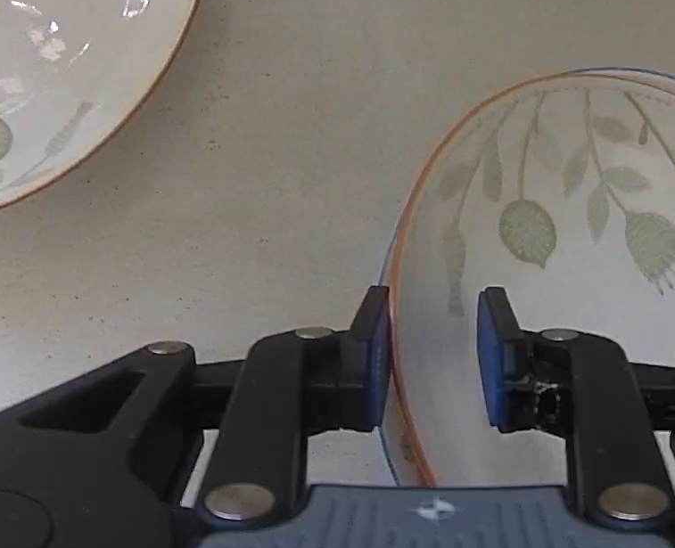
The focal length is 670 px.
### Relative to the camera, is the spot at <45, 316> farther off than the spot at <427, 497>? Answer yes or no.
yes

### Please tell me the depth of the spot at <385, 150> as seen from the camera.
24.1 cm

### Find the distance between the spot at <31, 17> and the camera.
23.0 cm

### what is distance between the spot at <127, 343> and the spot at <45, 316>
3.1 cm

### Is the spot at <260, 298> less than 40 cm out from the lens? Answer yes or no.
yes

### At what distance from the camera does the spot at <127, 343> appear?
21.8 cm

